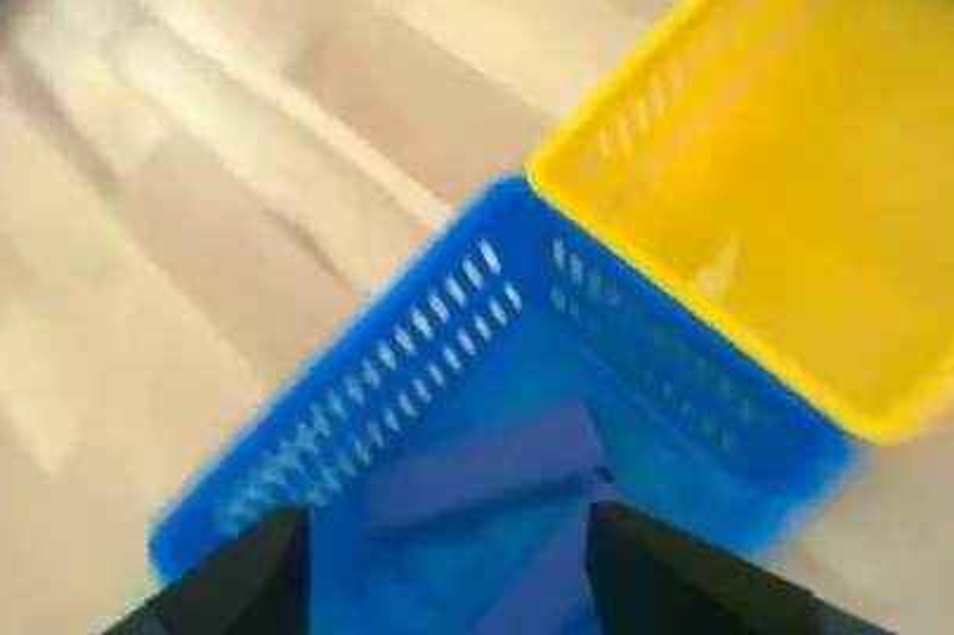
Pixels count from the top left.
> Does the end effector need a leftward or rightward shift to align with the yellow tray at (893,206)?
Right
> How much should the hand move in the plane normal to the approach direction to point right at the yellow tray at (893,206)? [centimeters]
Right: 14.6 cm; up: 3.4 cm
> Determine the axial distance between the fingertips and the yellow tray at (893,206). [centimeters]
Roughly 13.8 cm
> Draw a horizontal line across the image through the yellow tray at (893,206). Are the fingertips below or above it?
Below
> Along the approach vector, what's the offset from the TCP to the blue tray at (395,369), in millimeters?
Roughly 132 mm
